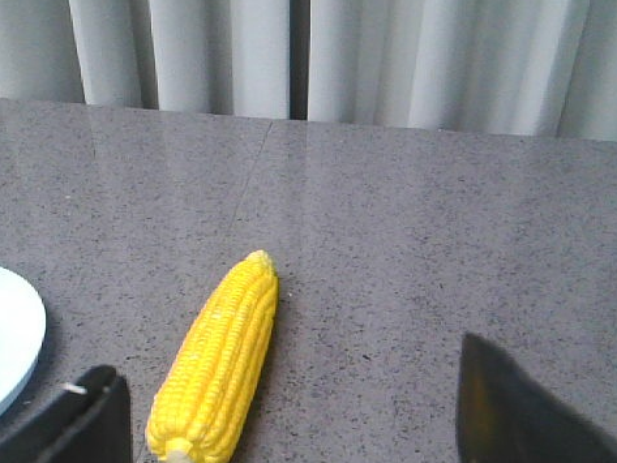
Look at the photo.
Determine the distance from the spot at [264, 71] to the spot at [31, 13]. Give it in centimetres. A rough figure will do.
27
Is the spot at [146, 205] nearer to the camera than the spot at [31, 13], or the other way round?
spot at [146, 205]
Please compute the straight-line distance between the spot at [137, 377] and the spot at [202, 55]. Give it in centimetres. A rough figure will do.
43
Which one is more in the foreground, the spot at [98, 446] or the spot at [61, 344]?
spot at [98, 446]
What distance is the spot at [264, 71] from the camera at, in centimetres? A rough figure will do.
70
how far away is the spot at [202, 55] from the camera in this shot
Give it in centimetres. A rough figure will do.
72
